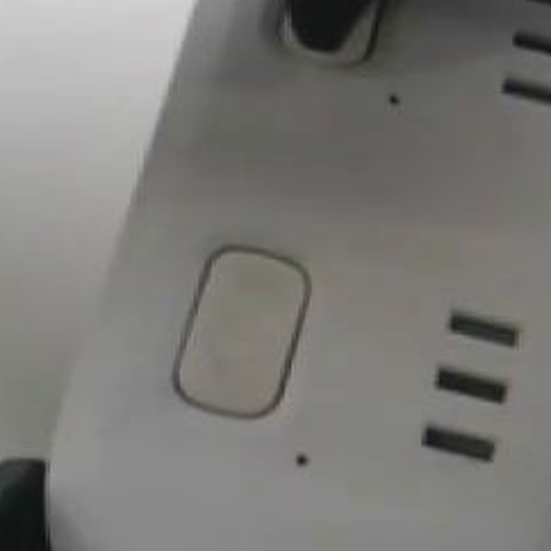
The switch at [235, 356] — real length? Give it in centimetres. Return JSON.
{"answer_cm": 1.7}
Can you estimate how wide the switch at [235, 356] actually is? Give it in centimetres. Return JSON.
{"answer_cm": 1.0}
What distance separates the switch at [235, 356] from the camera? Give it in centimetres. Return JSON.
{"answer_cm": 11.0}
